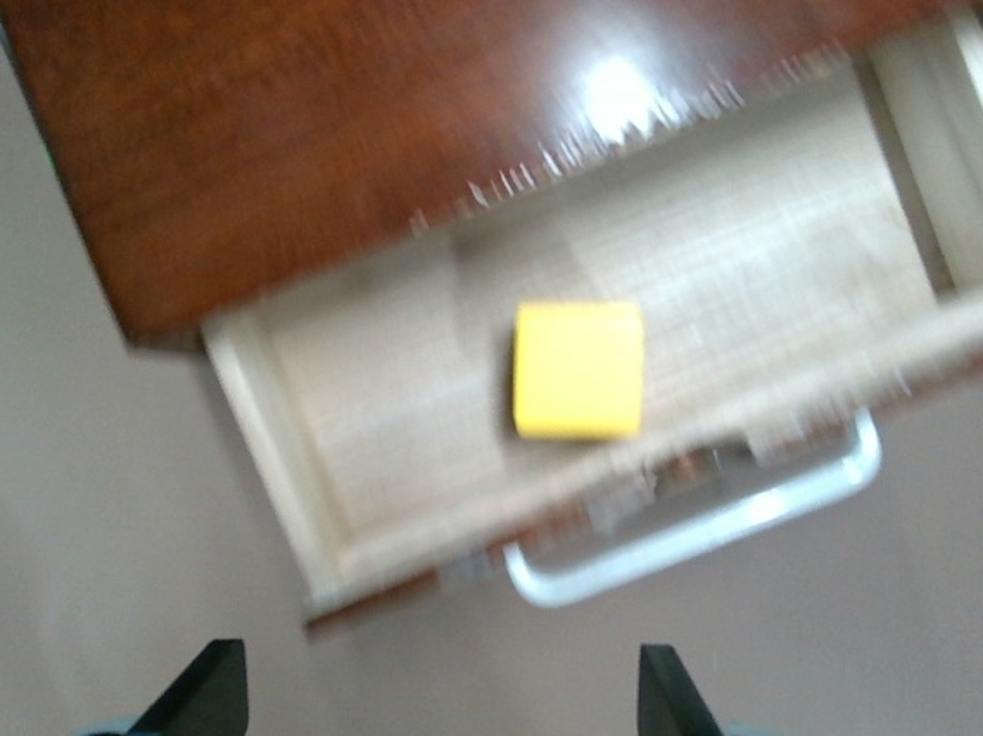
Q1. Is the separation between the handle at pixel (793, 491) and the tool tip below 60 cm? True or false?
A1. true

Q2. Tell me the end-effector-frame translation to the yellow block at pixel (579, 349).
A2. 0.048 m right, 0.074 m up, 0.127 m forward

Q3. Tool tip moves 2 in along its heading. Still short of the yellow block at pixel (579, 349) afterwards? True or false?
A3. true

